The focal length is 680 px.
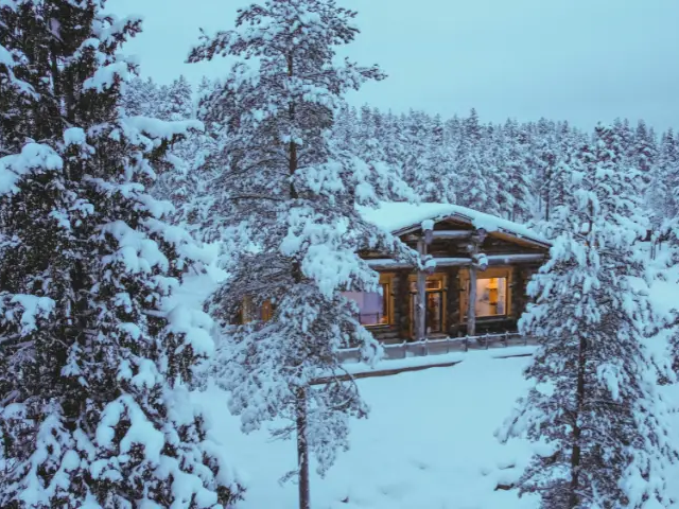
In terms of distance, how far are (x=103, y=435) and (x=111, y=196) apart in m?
2.36

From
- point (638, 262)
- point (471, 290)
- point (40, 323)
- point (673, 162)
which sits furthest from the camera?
point (673, 162)

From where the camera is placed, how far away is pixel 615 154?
36.4 ft

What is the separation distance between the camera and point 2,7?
7198mm

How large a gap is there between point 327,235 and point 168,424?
4763mm

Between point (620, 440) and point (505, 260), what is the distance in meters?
16.5

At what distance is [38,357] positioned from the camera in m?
7.27

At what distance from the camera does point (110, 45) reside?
753 centimetres

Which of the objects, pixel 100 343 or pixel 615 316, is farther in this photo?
pixel 615 316

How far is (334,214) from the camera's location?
12.0 metres

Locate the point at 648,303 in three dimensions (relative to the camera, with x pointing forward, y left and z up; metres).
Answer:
(11.09, -5.34, -0.85)

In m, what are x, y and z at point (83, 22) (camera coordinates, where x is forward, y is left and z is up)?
(7.51, 2.60, 2.41)

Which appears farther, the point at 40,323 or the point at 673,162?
the point at 673,162

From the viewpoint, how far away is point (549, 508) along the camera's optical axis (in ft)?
38.2

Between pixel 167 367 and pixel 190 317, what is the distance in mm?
604

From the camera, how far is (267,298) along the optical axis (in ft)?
40.6

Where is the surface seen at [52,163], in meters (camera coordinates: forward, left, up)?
(6.72, 2.60, 0.84)

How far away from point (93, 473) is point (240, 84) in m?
7.03

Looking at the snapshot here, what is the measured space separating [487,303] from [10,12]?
24917 millimetres

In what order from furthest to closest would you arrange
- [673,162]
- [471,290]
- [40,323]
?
[673,162] > [471,290] > [40,323]

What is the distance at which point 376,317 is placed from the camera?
1107 inches

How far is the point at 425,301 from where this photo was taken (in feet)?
88.5

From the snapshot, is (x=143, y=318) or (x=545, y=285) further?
(x=545, y=285)
